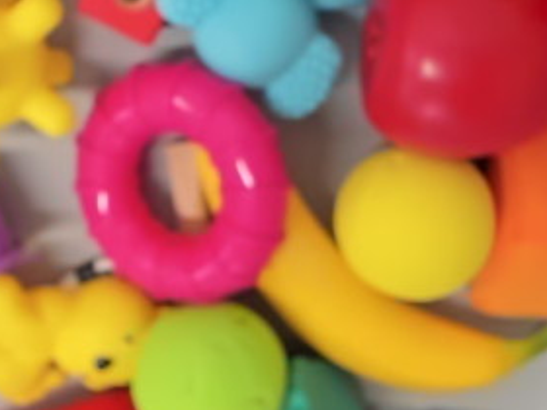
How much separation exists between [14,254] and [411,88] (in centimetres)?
16.7

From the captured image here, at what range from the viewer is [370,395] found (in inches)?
17.85

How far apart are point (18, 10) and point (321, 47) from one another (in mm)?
111

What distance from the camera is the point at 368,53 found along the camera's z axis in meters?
0.372

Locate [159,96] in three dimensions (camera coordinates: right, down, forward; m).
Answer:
(-0.043, -0.041, 0.366)

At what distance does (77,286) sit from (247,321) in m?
0.081

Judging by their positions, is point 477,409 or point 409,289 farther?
point 477,409

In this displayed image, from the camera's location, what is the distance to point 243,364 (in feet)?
1.222

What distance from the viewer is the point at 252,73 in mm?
361

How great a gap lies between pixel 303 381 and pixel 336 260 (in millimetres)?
51

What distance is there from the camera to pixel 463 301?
438 mm

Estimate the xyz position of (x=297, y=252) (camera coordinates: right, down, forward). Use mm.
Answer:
(10, 19, 394)

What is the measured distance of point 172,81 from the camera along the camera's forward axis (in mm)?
364

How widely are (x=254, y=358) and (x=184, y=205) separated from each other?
72 millimetres

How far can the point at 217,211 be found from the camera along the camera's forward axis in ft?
1.229

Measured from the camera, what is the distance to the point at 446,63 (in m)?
0.340

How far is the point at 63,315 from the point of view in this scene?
15.84 inches

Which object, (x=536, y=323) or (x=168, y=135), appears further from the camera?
(x=536, y=323)

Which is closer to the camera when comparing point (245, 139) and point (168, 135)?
point (245, 139)

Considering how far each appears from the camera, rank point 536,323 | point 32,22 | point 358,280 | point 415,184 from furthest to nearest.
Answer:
point 536,323 → point 358,280 → point 415,184 → point 32,22

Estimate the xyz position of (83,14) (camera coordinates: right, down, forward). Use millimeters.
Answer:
(-76, -76, 389)

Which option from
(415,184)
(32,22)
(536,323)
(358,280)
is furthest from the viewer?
(536,323)

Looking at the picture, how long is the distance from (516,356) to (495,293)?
0.131ft
